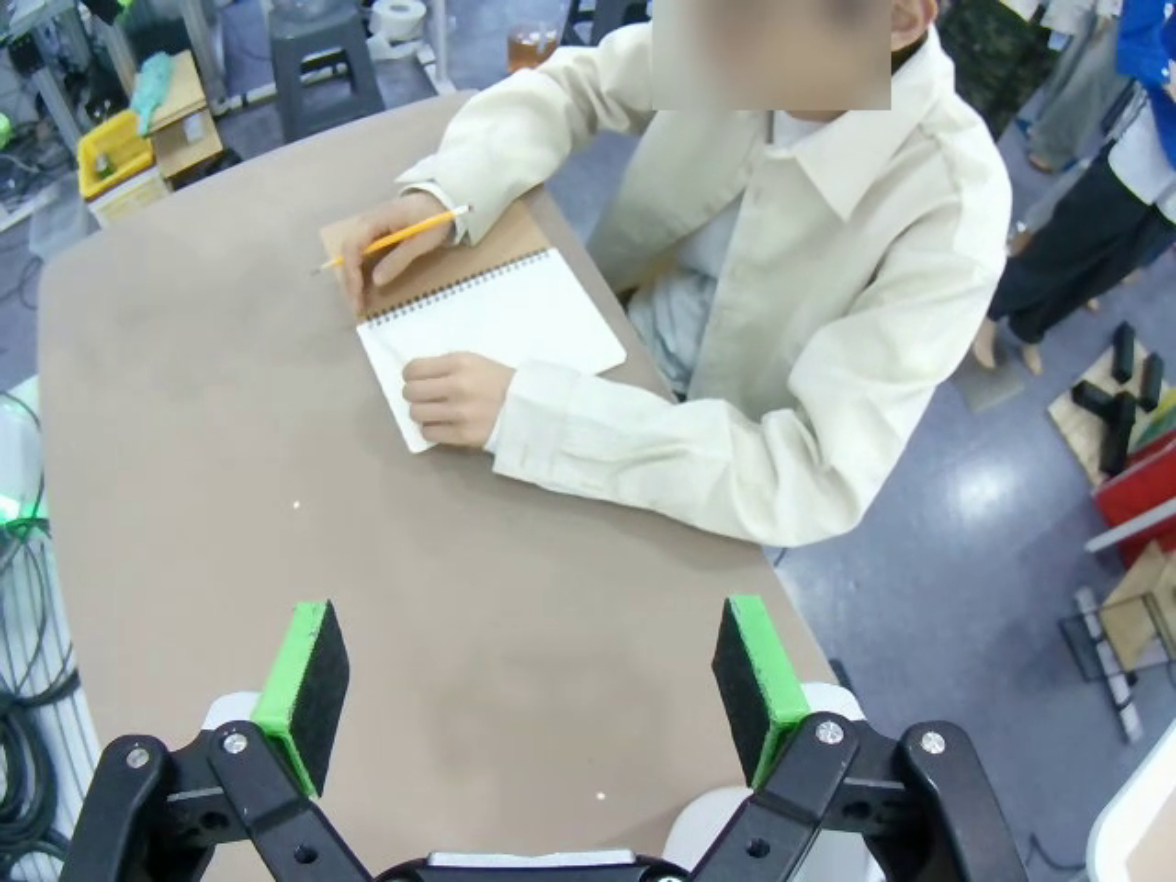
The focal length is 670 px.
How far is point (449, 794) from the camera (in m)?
0.447
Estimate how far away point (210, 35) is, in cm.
170.0
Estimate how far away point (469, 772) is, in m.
0.456
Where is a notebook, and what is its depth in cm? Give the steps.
Pixel: (508, 302)
Opposite edges: (376, 373), (577, 279)
Size in pixels = √((577 - 376)² + (373 - 279)²) = 222 px
True size ≈ 21.0 cm
Depth = focal length × true size / size in pixels = 670 × 21.0 / 222 = 63.4 cm
